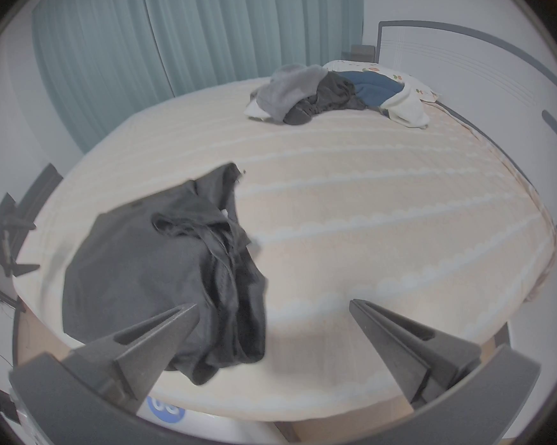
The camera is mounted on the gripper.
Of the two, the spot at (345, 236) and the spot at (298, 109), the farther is the spot at (298, 109).
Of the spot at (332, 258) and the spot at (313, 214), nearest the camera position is the spot at (332, 258).
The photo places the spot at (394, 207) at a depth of 184 millimeters.
